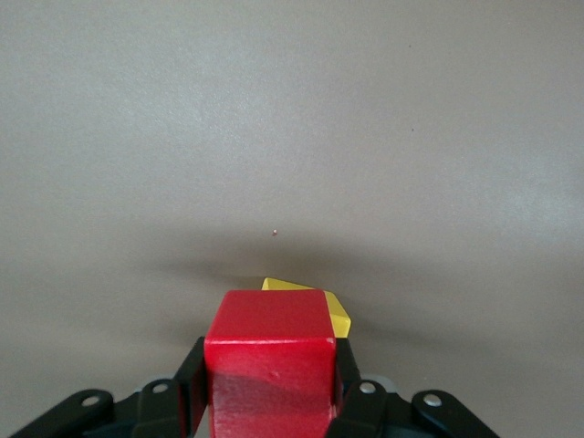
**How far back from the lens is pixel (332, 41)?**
8.7 in

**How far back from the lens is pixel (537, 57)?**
9.3 in

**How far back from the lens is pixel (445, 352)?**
10.2 in

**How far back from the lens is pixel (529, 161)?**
9.7 in

